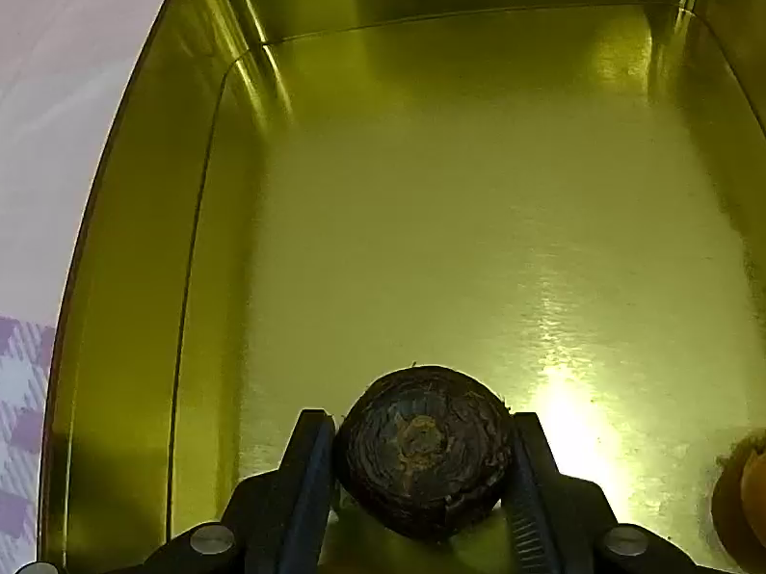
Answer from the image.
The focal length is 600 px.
**Width across the dark wrinkled fruit at <425, 444>, please. Use inches.**
approx. 1.3 in

**Could you figure out which of the gold tray at <559, 148> and the dark wrinkled fruit at <425, 444> is farther away?**
the gold tray

**Straight-line distance, the gold tray at <559, 148> to the dark wrinkled fruit at <425, 444> in inches?**
approx. 3.8 in

